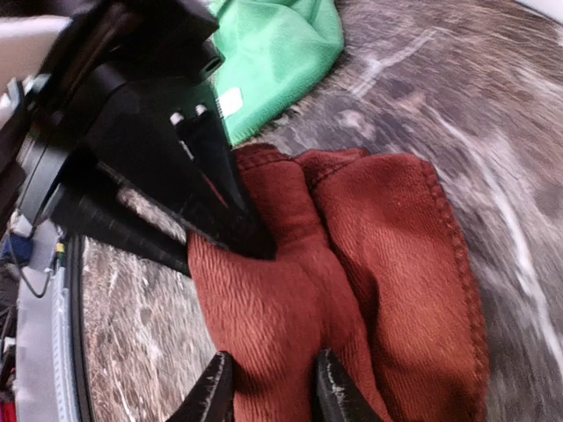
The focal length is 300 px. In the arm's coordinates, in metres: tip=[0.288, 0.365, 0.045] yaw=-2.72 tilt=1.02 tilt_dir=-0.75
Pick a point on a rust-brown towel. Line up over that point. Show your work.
Rust-brown towel: pixel (368, 280)
Spot straight below the gripper: (274, 364)
Offset right in the image ≈ 0.030 m
Offset up in the image ≈ 0.028 m
Image right, in the arm's axes = (cos(yaw), sin(yaw)) = (cos(-2.72), sin(-2.72)) = (-0.912, -0.409)
Image up, in the arm's axes = (-sin(yaw), cos(yaw)) = (0.409, -0.912)
Move = offset right × image right + offset up × image up = 0.030 × (-0.912, -0.409) + 0.028 × (0.409, -0.912) = (-0.016, -0.038) m
New position = tip + move = (0.288, 0.365) + (-0.016, -0.038) = (0.272, 0.327) m
Distance to move = √((-0.016)² + (-0.038)²) = 0.041 m
Lined up already (within 0.02 m)? 0.041 ≥ 0.02, so no
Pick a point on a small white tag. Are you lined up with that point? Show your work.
Small white tag: pixel (231, 100)
Spot straight below the gripper: (274, 364)
Offset right in the image ≈ -0.063 m
Offset up in the image ≈ 0.190 m
Image right, in the arm's axes = (cos(yaw), sin(yaw)) = (cos(-2.72), sin(-2.72)) = (-0.912, -0.409)
Image up, in the arm's axes = (-sin(yaw), cos(yaw)) = (0.409, -0.912)
Move = offset right × image right + offset up × image up = -0.063 × (-0.912, -0.409) + 0.190 × (0.409, -0.912) = (0.135, -0.148) m
New position = tip + move = (0.288, 0.365) + (0.135, -0.148) = (0.423, 0.217) m
Distance to move = √(0.135² + (-0.148)²) = 0.200 m
Lined up (within 0.02 m)? 0.200 ≥ 0.02, so no
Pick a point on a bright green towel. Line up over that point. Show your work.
Bright green towel: pixel (280, 46)
Spot straight below the gripper: (274, 364)
Offset right in the image ≈ -0.005 m
Offset up in the image ≈ 0.202 m
Image right, in the arm's axes = (cos(yaw), sin(yaw)) = (cos(-2.72), sin(-2.72)) = (-0.912, -0.409)
Image up, in the arm's axes = (-sin(yaw), cos(yaw)) = (0.409, -0.912)
Move = offset right × image right + offset up × image up = -0.005 × (-0.912, -0.409) + 0.202 × (0.409, -0.912) = (0.087, -0.182) m
New position = tip + move = (0.288, 0.365) + (0.087, -0.182) = (0.375, 0.183) m
Distance to move = √(0.087² + (-0.182)²) = 0.202 m
Lined up already (within 0.02 m)? 0.202 ≥ 0.02, so no
